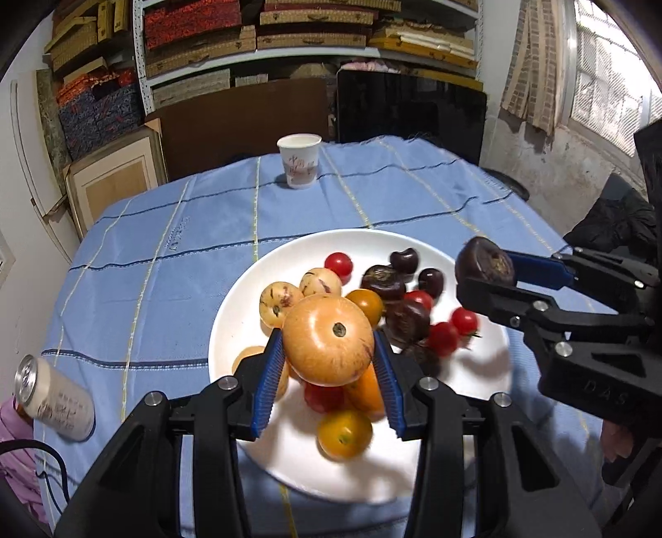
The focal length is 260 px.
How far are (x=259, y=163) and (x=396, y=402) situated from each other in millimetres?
543

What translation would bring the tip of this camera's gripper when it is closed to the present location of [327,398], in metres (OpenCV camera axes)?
(0.000, 0.051, 0.029)

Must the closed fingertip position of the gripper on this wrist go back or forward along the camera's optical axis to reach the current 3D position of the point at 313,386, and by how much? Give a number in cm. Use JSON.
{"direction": "forward", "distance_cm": 3.5}

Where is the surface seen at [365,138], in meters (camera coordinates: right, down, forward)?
(0.194, -0.686, 1.156)

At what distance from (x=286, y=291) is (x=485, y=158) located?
6.044ft

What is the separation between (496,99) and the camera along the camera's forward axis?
1076 mm

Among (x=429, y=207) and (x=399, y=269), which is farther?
(x=429, y=207)

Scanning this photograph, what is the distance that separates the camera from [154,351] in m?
0.21

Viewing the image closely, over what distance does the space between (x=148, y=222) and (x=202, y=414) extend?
45.3 cm

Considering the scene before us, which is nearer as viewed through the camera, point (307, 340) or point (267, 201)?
point (307, 340)

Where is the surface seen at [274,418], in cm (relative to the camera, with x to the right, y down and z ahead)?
(-4.0, 11.0, 16.7)

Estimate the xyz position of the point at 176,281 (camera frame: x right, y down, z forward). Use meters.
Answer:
(-0.190, 0.011, 0.279)

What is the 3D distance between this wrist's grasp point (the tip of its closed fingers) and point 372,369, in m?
0.05

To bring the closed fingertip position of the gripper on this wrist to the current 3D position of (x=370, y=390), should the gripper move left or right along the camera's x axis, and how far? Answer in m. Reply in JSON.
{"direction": "right", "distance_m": 0.028}

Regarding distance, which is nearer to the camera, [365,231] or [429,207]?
[365,231]

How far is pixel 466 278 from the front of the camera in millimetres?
118

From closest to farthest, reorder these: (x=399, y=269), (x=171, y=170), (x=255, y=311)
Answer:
1. (x=255, y=311)
2. (x=399, y=269)
3. (x=171, y=170)

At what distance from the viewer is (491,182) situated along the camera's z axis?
1.457 ft

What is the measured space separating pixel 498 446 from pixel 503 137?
1.82 metres

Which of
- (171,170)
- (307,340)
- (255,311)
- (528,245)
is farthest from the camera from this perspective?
(171,170)

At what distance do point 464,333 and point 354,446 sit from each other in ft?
0.45

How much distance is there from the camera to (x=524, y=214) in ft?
1.21

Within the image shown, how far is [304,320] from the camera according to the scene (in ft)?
0.35

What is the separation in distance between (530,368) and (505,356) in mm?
63

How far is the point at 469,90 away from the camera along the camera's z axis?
3.456 ft

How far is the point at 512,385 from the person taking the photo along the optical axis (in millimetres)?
179

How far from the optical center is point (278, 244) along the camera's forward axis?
325 mm
